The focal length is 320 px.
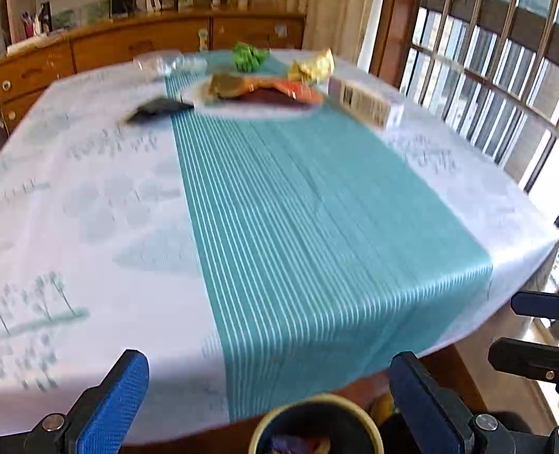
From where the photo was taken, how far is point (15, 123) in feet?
2.908

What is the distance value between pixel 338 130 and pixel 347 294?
9.31 inches

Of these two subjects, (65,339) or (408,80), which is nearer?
(65,339)

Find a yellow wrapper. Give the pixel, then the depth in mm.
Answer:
(313, 65), 473 mm

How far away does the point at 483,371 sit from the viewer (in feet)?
2.309

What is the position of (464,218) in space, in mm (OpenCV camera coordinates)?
(181, -13, 278)

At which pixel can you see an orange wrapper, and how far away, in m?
[297, 91], 0.405 m

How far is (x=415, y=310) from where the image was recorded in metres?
0.218

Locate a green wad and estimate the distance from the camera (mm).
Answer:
(250, 55), 494 mm

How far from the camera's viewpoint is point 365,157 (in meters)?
0.331

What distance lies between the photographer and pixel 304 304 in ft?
0.623

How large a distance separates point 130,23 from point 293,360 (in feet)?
3.808

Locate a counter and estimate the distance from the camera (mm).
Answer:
(108,246), 205 mm

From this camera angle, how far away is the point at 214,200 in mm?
252

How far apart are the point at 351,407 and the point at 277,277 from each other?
484 millimetres

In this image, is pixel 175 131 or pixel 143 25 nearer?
pixel 175 131

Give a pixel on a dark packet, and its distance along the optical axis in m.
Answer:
[158,107], 0.360 m

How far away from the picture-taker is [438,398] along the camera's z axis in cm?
7.6

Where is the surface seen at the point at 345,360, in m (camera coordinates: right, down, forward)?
(0.050, 0.098, 0.220)

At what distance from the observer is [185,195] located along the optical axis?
254mm

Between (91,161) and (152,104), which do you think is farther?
(152,104)

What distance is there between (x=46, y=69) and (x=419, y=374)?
1307 millimetres
